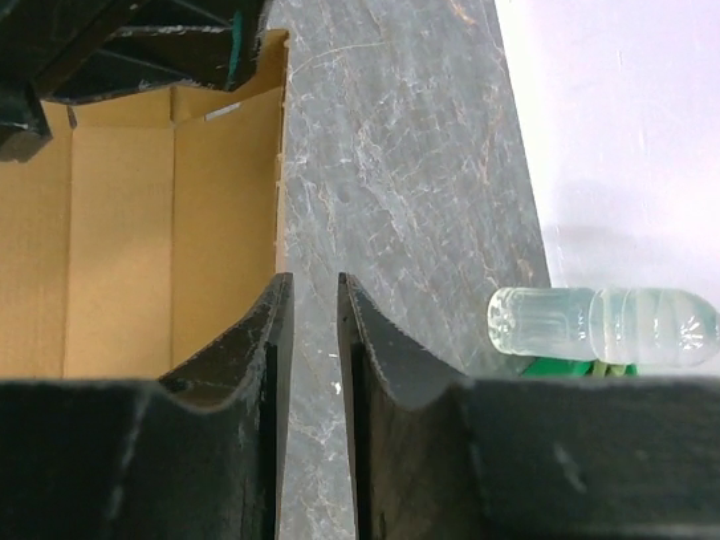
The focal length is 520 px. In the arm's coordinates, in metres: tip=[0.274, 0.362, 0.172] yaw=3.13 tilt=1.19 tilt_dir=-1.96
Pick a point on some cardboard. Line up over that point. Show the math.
Cardboard: pixel (101, 258)
Where the gripper would land: (105, 295)
Error right in the image: about -0.003 m
Error up in the image: about 0.019 m
Image right, in the arm's axes = (cos(yaw), sin(yaw)) = (cos(3.13), sin(3.13)) = (-1.000, 0.012)
Image up, in the arm's axes = (-sin(yaw), cos(yaw)) = (-0.012, -1.000)
Move = error right * image right + error up * image up = -0.003 * (-1.000, 0.012) + 0.019 * (-0.012, -1.000) = (0.003, -0.019) m
New position = tip + move = (0.274, 0.362) + (0.003, -0.019) = (0.277, 0.343) m
Length of the move = sqrt(0.003^2 + (-0.019)^2) = 0.019 m
Lined up before the move (within 0.02 m)? 0.019 < 0.02, so yes
